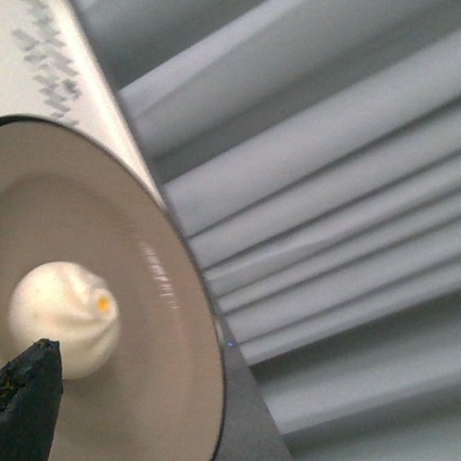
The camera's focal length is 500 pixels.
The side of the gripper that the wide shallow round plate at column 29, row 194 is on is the left.
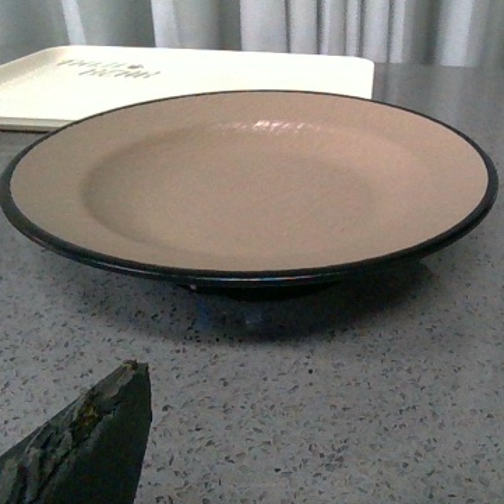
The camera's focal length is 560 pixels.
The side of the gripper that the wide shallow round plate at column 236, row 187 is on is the left.
